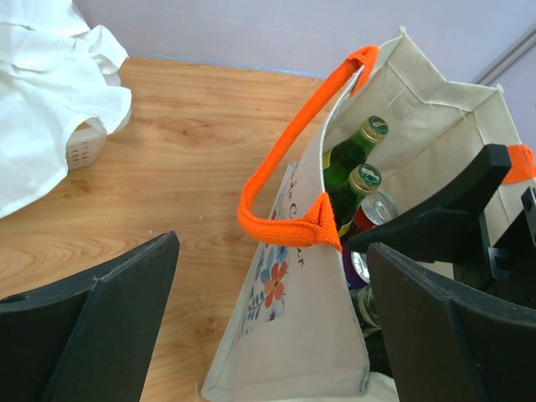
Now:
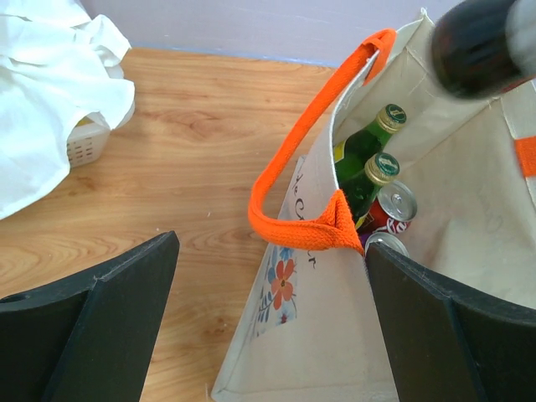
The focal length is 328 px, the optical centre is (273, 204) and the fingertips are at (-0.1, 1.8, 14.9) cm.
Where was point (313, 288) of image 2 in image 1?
[299, 284]
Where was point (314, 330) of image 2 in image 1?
[299, 323]
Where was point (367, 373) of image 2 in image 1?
[335, 361]
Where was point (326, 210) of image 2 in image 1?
[310, 209]
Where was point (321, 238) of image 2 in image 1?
[304, 235]
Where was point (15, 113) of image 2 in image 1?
[16, 117]
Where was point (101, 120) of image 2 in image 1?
[99, 125]
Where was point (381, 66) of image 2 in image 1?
[365, 80]
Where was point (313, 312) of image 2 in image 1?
[299, 307]
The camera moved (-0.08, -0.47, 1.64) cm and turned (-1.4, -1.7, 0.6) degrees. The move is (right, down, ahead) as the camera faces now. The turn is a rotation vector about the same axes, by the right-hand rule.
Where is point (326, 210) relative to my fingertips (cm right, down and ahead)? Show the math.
Match in image 1: (310, 209)
Lens distortion: small
Corrected for the turn = (310, 209) rotated by (1.4, 1.7, -0.6) degrees = (320, 201)
Parallax in y = 201 - 210 = -9 px, too small to triangulate
Depth by eye ~ 17.0 cm
Right of the camera = (x - centre x) * depth / focal length = (326 - 273) * 17.0 / 328 = 2.7 cm
Down from the camera = (y - centre y) * depth / focal length = (210 - 204) * 17.0 / 328 = 0.3 cm
From the fingertips = (right, down, depth) - fingertips = (2.7, 0.3, 17.0) - (-0.1, 1.8, 14.9) = (2.8, -1.5, 2.1) cm
Between the fingers? no
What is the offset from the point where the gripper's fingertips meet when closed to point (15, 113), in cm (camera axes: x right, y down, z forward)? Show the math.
Match in image 1: (16, 117)
Lens distortion: small
Corrected for the turn = (16, 117) rotated by (1.4, 1.7, -0.6) degrees = (29, 113)
Parallax in x = 29 - 15 = 14 px
Pixels from centre = 29 - 273 = -244 px
Depth = (focal length * move right - pixels from centre * move ahead) / parallax = (328 * (-0.08) - (-244) * 1.64) / 14 = (-26.24 - (-400.16)) / 14 = 373.92 / 14 = 26.7 cm
Right of the camera ~ -21.3 cm
Down from the camera ~ -7.5 cm
From the fingertips = (right, down, depth) - fingertips = (-21.3, -7.5, 26.7) - (-0.1, 1.8, 14.9) = (-21.2, -9.3, 11.8) cm
Between the fingers? no
